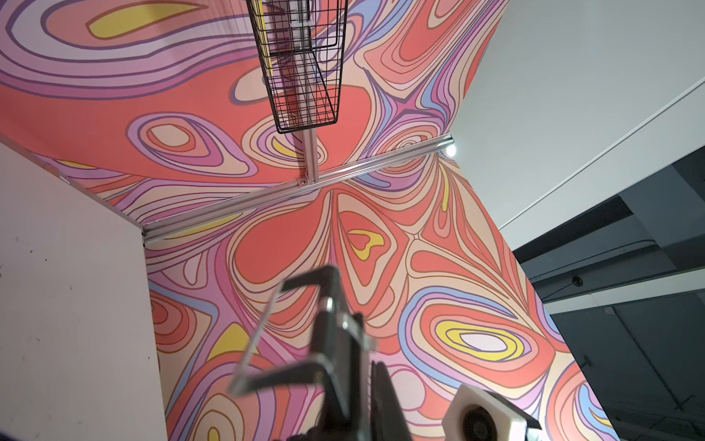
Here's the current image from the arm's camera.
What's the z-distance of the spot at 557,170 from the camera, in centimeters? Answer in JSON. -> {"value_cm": 171}
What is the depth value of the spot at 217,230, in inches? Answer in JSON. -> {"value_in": 30}
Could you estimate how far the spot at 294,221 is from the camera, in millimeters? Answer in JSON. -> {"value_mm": 788}
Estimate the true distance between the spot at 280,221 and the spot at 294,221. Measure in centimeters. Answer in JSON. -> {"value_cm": 4}
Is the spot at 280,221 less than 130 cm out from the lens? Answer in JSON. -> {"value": true}
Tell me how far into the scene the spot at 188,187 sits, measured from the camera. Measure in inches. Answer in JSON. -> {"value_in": 26}
